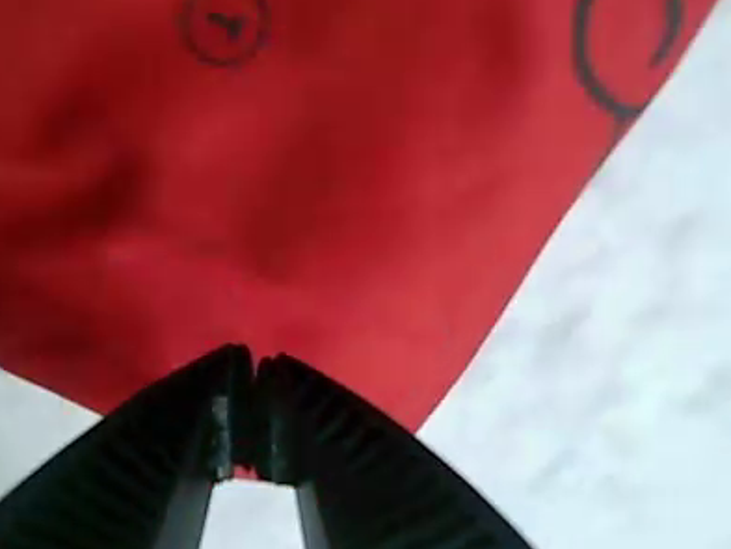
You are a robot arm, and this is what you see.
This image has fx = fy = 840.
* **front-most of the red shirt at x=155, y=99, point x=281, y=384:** Point x=281, y=384.
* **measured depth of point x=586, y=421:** 0.19 metres.
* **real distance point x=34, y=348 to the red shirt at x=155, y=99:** 0.06 metres.
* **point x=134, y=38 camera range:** 0.14 metres.
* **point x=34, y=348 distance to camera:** 0.17 metres.
